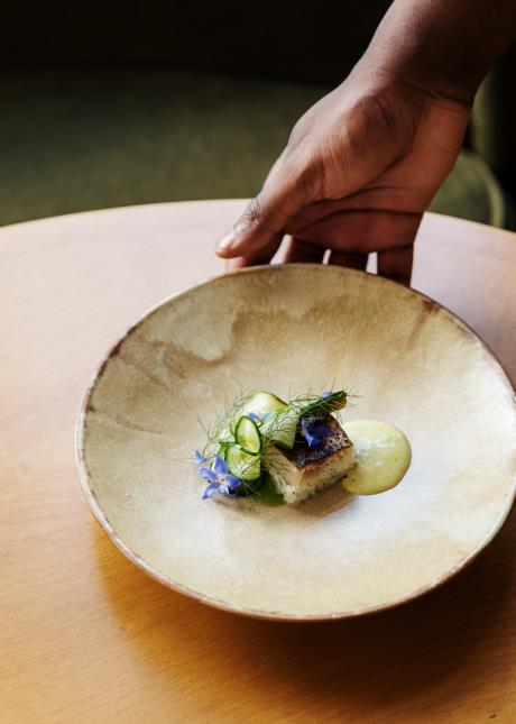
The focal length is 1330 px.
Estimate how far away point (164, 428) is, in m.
0.79
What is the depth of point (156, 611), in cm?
70.8
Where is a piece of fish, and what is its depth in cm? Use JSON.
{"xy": [311, 464], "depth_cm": 74.8}
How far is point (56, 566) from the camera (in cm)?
73.2
